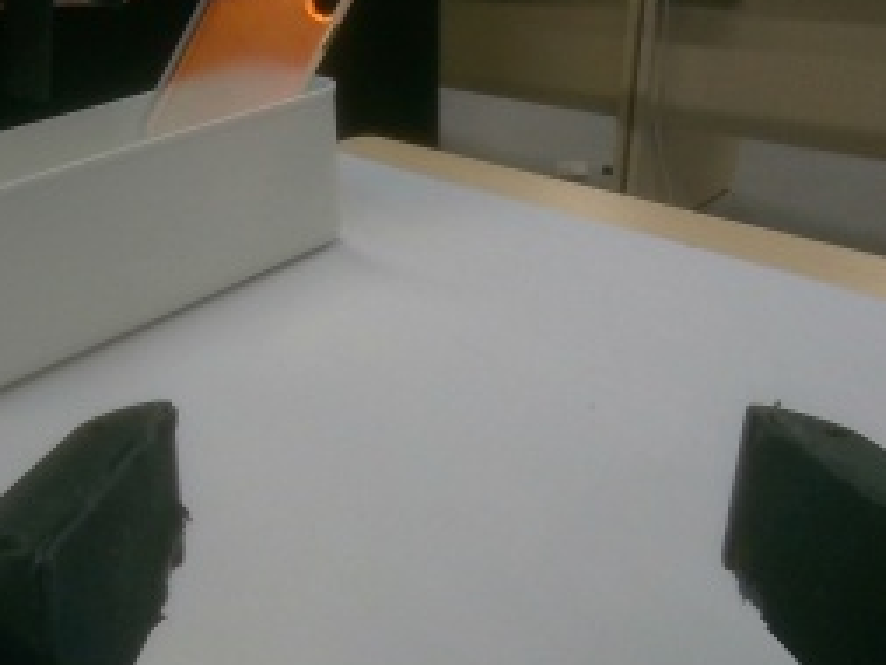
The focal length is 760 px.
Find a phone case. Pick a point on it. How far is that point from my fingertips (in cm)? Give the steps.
Where the fingertips would meet: at (444, 440), depth ≈ 11.2 cm
Phone case: at (267, 19), depth ≈ 42.1 cm
Forward = object depth - fingertip depth = 42.1 - 11.2 = 30.9 cm
Right of the fingertips ≈ -7.3 cm
Down from the fingertips ≈ -21.5 cm
Distance = √(forward² + right² + down²) = √(30.9² + (-7.3)² + (-21.5)²) = 38.3 cm
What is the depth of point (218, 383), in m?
0.357
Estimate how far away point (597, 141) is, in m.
1.855
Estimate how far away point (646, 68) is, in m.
1.635
